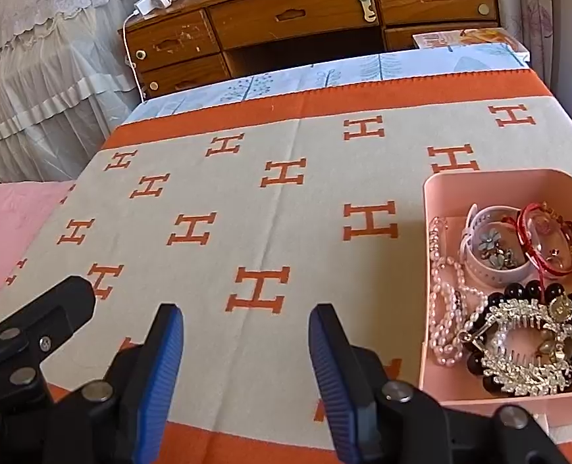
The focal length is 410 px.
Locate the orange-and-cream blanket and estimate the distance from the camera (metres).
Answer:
(278, 230), 0.361 metres

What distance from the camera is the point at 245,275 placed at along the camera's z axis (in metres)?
0.332

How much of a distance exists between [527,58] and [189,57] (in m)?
0.988

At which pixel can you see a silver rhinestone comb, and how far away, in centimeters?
[523,367], 18.8 centimeters

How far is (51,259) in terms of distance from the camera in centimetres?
42.3

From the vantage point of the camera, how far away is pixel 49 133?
4.684 ft

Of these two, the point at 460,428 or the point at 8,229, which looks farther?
the point at 8,229

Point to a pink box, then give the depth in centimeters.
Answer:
(440, 183), 29.0 centimeters

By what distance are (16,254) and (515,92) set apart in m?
0.902

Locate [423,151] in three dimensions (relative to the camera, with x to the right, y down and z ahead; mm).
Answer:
(140, -79, 384)

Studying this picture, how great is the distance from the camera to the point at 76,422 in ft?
0.211

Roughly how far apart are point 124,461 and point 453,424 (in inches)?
2.62

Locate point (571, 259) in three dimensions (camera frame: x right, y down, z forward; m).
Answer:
(0.213, 0.024, 0.244)

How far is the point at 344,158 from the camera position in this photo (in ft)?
1.352

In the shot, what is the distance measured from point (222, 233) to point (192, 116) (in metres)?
0.288

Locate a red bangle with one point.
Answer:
(532, 247)

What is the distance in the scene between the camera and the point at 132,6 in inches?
50.54

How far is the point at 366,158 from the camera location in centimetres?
40.1

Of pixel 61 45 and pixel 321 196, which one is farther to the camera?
pixel 61 45

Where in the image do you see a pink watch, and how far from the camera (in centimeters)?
(490, 249), 26.2 centimeters

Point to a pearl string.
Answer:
[445,315]

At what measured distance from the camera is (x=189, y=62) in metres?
1.197

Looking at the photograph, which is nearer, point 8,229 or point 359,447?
point 359,447
